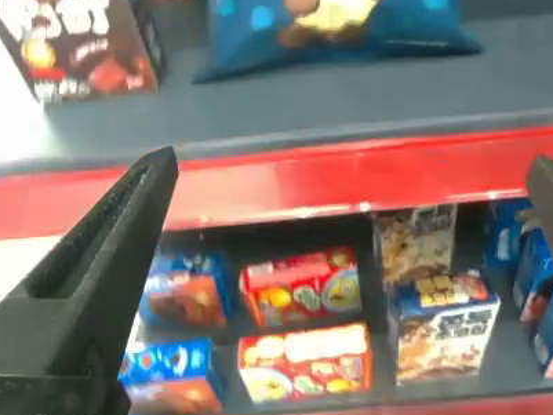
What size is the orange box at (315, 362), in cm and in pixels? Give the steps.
Real span ≈ 15.3 cm
Endpoints: (240, 372), (370, 355)
Span in the image = √((370 - 240)² + (372 - 355)²) = 131 px
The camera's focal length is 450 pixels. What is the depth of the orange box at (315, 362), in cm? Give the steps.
Distance from the camera = focal length × real span / span in the image = 450 × 15.3 / 131 = 52.6 cm
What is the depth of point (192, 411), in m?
0.562
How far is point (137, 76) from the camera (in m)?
0.318
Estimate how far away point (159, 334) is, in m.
0.649
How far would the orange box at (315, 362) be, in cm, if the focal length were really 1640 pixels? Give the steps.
Distance from the camera = focal length × real span / span in the image = 1640 × 15.3 / 131 = 191.5 cm
